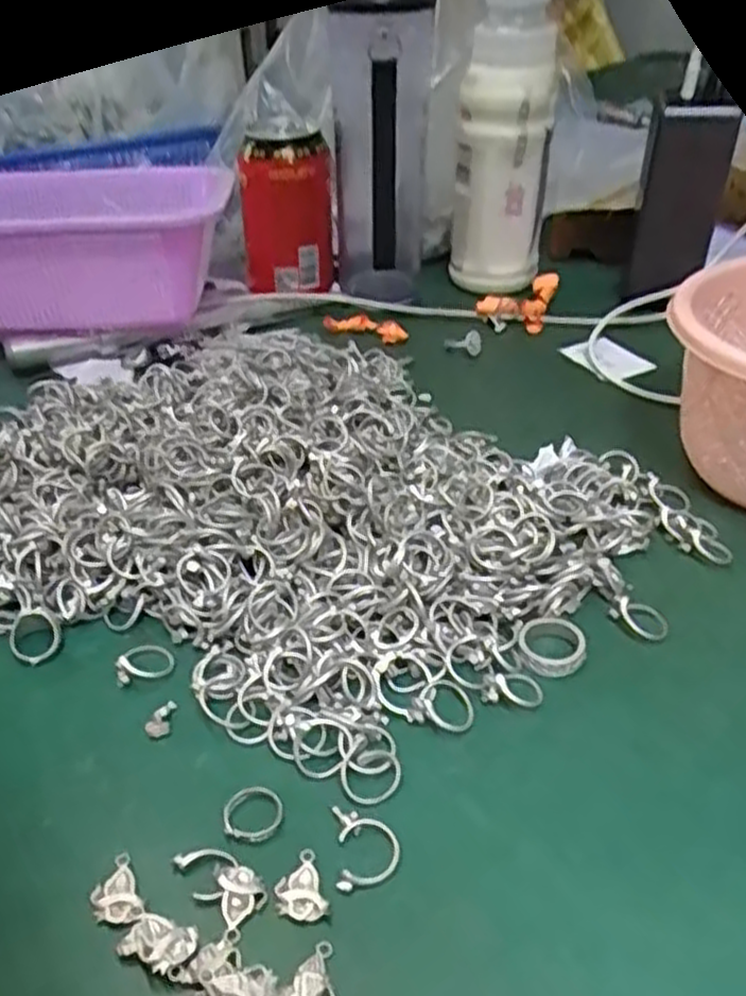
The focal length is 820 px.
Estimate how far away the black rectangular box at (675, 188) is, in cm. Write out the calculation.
Endpoints: (694, 104), (655, 291)
Actual size ~ 12.7 cm
Size in pixels = sqrt((694 - 655)**2 + (291 - 104)**2) = 191 px
Distance from the camera = focal length * actual size / size in pixels = 820 * 12.7 / 191 = 54.5 cm
